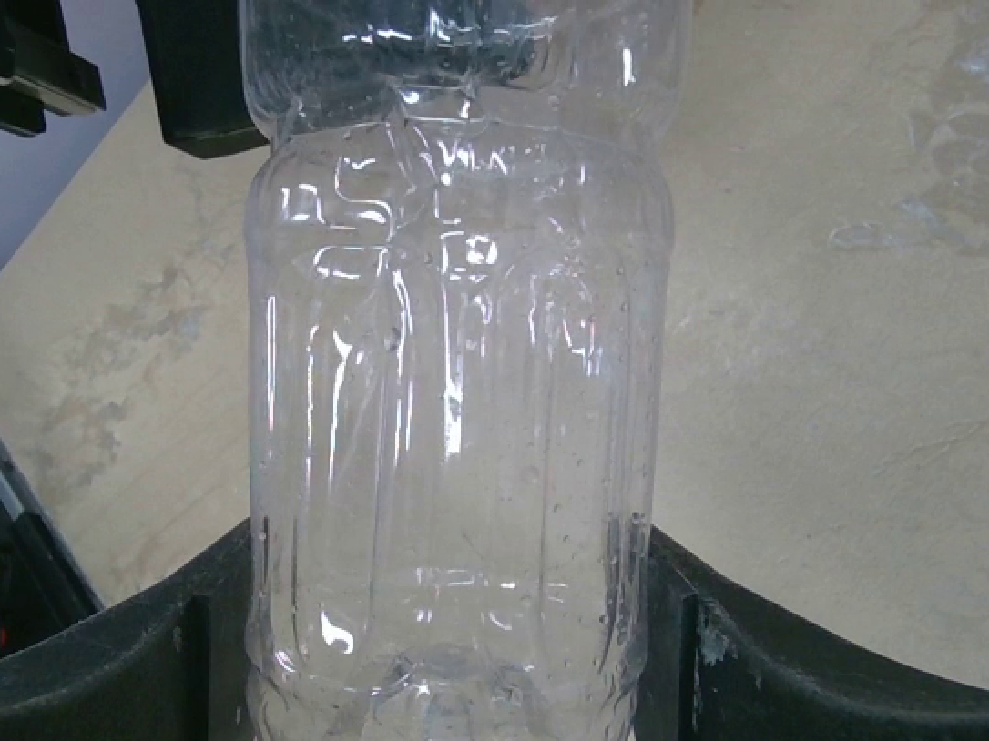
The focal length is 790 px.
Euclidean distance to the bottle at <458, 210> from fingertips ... 2.9 in
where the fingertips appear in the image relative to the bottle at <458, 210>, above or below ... below
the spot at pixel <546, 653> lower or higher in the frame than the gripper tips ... lower
